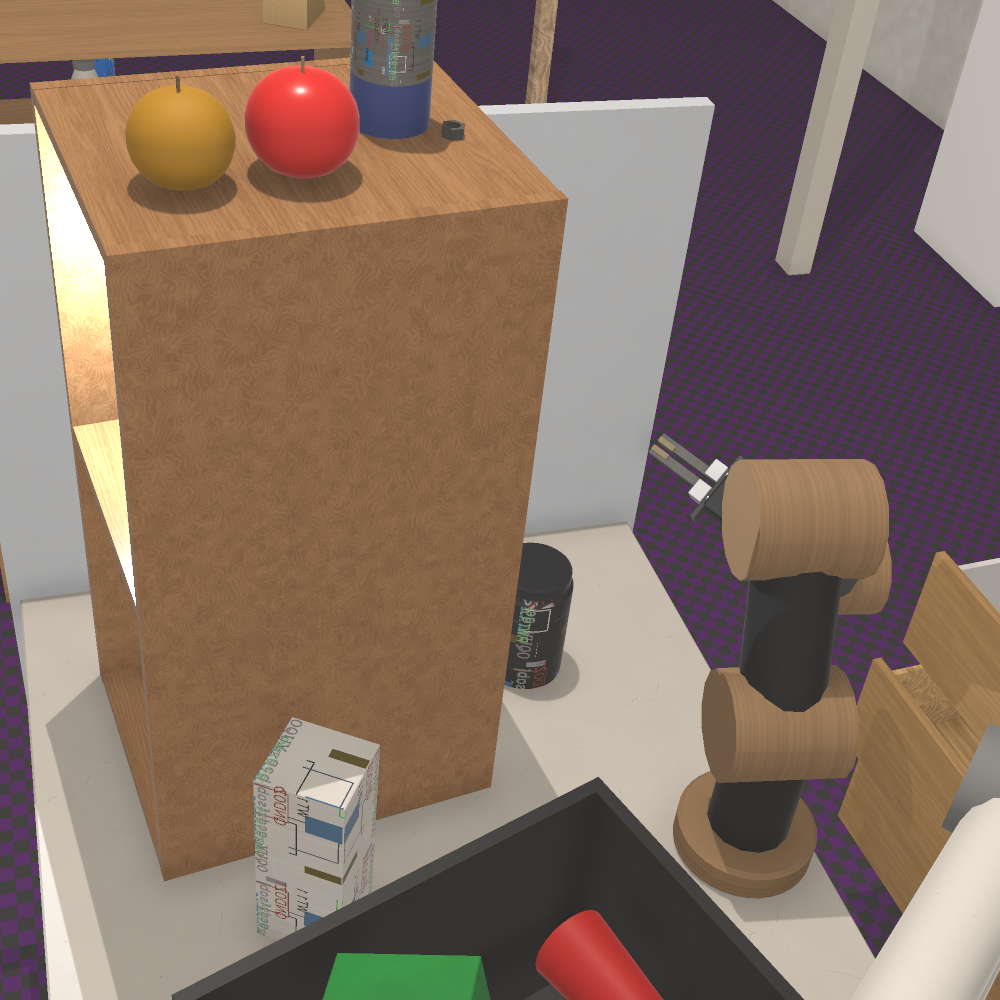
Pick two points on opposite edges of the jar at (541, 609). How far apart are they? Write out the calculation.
Physical span ≈ 15.1 cm
Edges: (532, 688), (550, 546)
Apparent span = √((550 − 532)² + (688 − 546)²) = 143 px
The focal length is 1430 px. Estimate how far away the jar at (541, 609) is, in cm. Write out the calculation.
Depth = focal length × physical span / apparent span = 1430 × 15.1 / 143 = 151.0 cm
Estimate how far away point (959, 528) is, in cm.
281.0
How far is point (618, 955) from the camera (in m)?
1.103
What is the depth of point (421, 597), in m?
1.174
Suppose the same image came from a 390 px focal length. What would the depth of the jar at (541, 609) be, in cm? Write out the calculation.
Depth = focal length × physical span / apparent span = 390 × 15.1 / 143 = 41.2 cm
